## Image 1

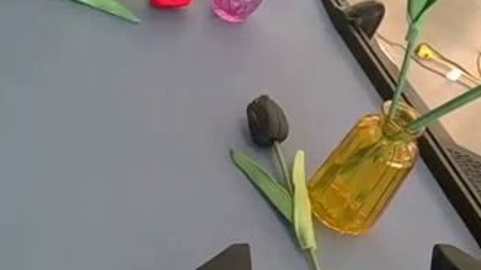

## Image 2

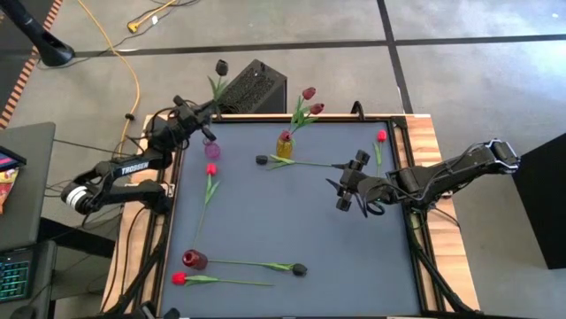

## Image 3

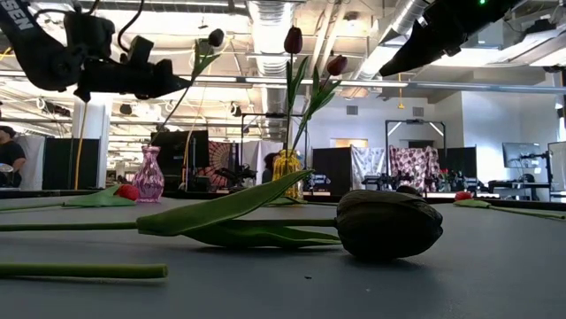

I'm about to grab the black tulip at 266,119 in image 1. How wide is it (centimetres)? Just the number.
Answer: 3.4
